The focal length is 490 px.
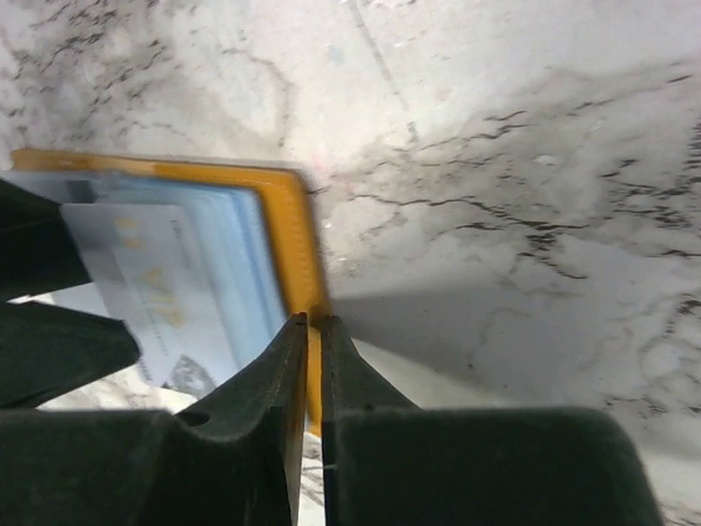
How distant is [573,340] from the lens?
0.114 metres

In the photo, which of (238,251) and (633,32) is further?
(238,251)

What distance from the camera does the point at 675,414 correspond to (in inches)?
4.31

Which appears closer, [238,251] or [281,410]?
[281,410]

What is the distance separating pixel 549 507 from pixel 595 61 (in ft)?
0.266

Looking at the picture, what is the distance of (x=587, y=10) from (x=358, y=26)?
4.5cm

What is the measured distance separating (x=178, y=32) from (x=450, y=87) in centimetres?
7.9

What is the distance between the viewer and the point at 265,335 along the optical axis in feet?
0.534

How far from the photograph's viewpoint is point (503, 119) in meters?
0.098

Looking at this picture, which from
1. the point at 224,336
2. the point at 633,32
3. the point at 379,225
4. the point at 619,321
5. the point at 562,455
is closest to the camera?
the point at 562,455

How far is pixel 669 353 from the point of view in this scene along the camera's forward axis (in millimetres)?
104

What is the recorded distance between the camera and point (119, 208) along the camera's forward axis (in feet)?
0.535

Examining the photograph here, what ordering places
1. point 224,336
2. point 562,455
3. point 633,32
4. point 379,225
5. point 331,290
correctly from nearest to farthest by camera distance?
point 562,455, point 633,32, point 379,225, point 331,290, point 224,336

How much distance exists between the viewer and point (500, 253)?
0.113 m

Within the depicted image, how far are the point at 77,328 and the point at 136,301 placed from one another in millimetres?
52

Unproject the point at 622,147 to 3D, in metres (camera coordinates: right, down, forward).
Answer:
(0.050, -0.021, 0.090)

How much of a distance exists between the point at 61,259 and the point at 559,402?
17.5 centimetres

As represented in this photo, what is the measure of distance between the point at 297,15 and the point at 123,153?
0.301 feet

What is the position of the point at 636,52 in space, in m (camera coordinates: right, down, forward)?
(0.048, -0.035, 0.082)

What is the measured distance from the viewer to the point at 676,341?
102mm

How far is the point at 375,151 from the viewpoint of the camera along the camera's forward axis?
11.7cm

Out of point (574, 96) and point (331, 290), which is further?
point (331, 290)

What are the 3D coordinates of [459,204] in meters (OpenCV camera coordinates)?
(0.025, -0.013, 0.113)
